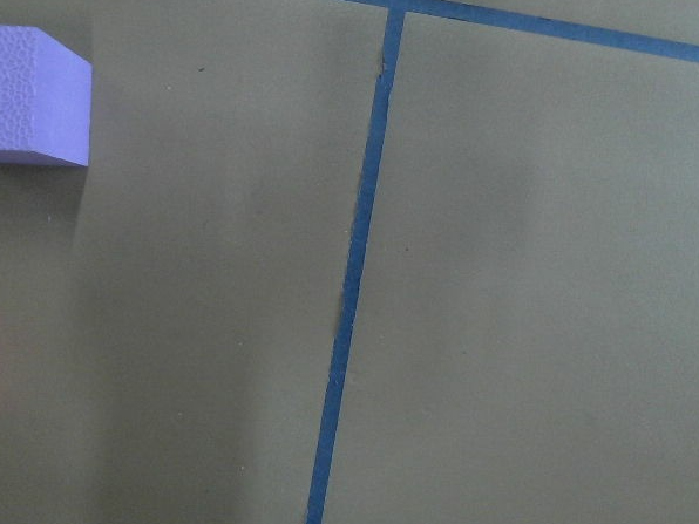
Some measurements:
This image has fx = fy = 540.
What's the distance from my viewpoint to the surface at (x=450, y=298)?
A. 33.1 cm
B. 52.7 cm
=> A. 33.1 cm
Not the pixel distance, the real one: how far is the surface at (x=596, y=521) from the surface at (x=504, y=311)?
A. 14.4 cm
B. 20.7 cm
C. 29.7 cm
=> A. 14.4 cm
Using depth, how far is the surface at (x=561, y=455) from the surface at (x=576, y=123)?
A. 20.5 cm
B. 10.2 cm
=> A. 20.5 cm
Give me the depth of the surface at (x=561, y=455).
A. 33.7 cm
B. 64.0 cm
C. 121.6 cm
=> A. 33.7 cm
